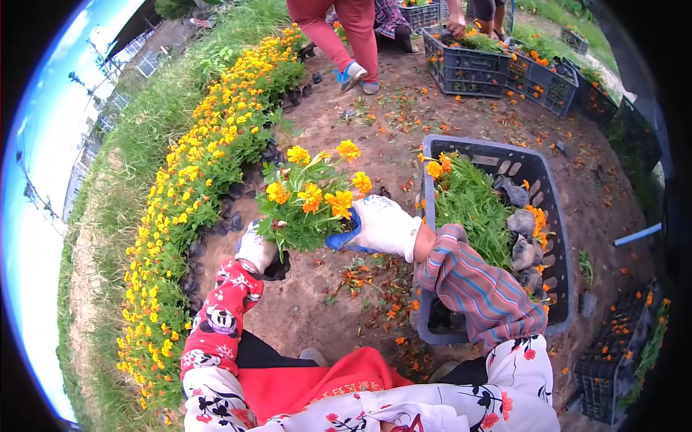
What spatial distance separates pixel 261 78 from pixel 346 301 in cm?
112.6

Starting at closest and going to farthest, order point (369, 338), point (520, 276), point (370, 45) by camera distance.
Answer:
point (520, 276), point (369, 338), point (370, 45)

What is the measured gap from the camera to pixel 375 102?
0.959 m

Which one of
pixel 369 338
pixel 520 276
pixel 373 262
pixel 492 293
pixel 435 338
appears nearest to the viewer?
pixel 492 293

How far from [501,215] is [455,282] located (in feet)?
0.910

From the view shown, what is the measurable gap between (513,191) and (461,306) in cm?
35.8

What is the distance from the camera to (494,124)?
0.749 m

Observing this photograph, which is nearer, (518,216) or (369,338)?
(518,216)

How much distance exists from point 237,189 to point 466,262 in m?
0.907

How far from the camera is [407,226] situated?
26.1 cm

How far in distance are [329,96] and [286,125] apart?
1.599 feet

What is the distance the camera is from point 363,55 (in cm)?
83.1

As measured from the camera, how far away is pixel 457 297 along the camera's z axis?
25.7 cm

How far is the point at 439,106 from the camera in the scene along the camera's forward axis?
2.885 feet

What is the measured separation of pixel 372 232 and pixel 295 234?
11.8 centimetres

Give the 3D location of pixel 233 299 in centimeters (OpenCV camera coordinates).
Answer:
(-17.8, 11.6, 31.8)

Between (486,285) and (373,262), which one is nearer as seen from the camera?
(486,285)

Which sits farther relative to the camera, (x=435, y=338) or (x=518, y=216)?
(x=518, y=216)

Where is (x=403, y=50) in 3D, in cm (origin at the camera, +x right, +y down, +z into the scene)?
(44.6, -129.2, 116.5)

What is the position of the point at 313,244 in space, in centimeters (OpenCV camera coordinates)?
(-4.1, 2.2, 31.8)

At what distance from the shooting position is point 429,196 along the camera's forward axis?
0.410 m

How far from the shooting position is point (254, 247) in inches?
14.78

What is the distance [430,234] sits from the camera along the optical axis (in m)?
0.265
